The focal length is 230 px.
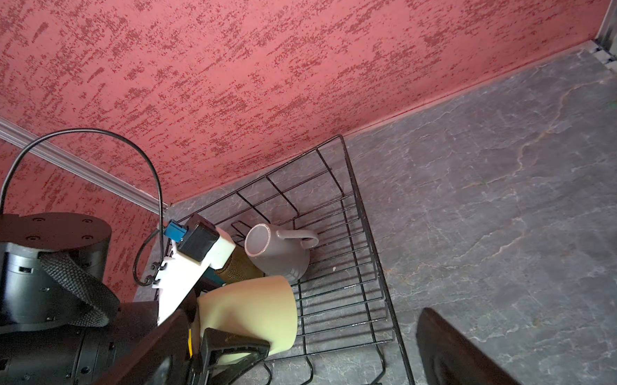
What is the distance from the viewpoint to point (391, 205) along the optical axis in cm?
43.1

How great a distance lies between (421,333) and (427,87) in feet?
1.657

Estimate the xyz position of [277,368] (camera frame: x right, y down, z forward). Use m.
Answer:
(-0.052, 0.275, 0.393)

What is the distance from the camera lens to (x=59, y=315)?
0.158 m

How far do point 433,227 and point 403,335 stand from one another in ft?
0.510

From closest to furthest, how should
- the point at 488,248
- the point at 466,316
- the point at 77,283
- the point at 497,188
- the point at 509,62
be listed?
the point at 77,283
the point at 466,316
the point at 488,248
the point at 497,188
the point at 509,62

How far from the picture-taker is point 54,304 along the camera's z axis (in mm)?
154

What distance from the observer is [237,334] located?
0.236 metres

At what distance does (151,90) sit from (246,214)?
334 mm

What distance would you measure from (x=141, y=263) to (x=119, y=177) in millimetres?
283

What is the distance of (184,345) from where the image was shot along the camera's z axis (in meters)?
0.093

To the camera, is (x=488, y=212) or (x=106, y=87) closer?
(x=488, y=212)

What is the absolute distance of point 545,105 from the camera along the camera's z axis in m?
0.384

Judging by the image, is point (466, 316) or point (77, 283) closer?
point (77, 283)

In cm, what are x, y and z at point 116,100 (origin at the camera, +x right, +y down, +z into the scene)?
(-42.9, -19.3, 50.4)

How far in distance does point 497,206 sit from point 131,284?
38.69 inches

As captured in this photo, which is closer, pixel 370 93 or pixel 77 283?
pixel 77 283

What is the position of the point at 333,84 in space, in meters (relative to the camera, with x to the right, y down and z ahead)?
(0.050, -0.205, 0.476)

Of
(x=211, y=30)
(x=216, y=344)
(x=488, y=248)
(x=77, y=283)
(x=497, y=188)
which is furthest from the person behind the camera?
(x=211, y=30)

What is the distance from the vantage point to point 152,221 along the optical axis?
2.803 feet

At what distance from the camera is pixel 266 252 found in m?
0.356

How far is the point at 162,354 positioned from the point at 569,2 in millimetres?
627

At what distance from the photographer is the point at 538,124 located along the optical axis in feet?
1.234
